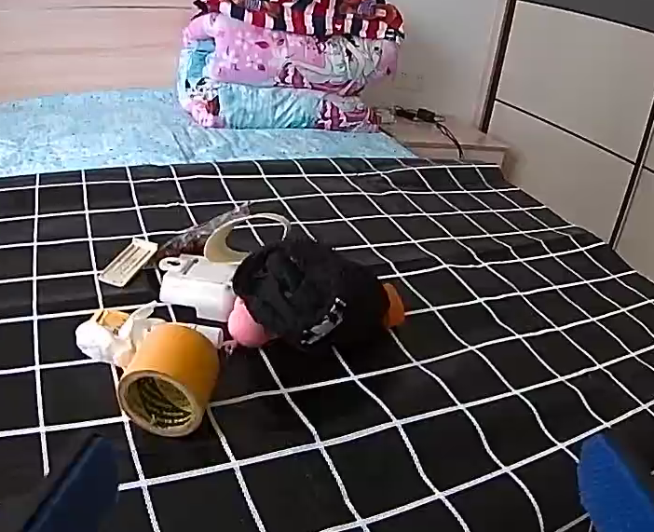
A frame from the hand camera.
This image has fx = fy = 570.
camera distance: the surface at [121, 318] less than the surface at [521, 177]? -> yes
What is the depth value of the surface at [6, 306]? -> 0.36 m
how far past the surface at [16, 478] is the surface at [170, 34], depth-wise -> 1.67 m
